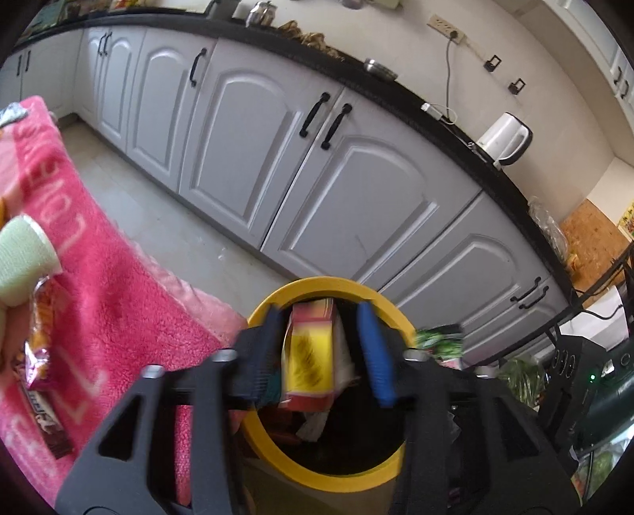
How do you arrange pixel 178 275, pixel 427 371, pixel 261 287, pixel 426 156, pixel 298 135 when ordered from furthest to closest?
pixel 261 287 > pixel 178 275 > pixel 298 135 > pixel 426 156 > pixel 427 371

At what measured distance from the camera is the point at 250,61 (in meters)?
0.459

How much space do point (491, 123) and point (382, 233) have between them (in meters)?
0.779

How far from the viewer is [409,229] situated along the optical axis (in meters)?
0.599

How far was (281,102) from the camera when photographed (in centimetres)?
51.0

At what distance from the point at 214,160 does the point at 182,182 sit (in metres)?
0.208

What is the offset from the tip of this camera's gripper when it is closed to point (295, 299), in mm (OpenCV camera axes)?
(-26, 23, 160)

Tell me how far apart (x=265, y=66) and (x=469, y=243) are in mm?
688

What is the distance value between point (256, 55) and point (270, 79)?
0.080 metres

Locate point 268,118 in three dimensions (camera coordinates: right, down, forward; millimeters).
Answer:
(-122, -339, 545)

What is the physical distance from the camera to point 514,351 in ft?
2.095

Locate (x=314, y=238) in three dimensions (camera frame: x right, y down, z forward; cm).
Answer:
(-0.9, -4.1, 72.3)

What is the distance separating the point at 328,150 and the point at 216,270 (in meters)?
0.572

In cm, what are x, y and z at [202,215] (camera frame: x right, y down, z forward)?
(-44.3, -14.2, 86.4)

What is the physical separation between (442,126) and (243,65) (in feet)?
1.649

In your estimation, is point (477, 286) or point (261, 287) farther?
point (261, 287)

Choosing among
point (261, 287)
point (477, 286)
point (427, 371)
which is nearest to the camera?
point (427, 371)

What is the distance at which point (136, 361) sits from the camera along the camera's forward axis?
0.385ft

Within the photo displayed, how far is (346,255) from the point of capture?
0.721 metres

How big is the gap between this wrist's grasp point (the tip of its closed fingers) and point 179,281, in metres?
0.134

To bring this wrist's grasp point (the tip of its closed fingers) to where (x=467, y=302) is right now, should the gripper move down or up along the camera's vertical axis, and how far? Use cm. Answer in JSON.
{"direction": "down", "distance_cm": 12.4}

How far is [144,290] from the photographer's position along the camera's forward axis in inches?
5.96

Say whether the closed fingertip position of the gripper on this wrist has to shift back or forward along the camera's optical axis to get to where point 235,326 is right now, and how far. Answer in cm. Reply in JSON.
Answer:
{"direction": "forward", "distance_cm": 5.3}

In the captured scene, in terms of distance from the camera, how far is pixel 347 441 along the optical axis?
0.322 metres

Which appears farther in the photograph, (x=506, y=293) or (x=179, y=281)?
(x=506, y=293)

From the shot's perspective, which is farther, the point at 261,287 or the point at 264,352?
the point at 261,287

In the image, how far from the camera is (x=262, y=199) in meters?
0.703
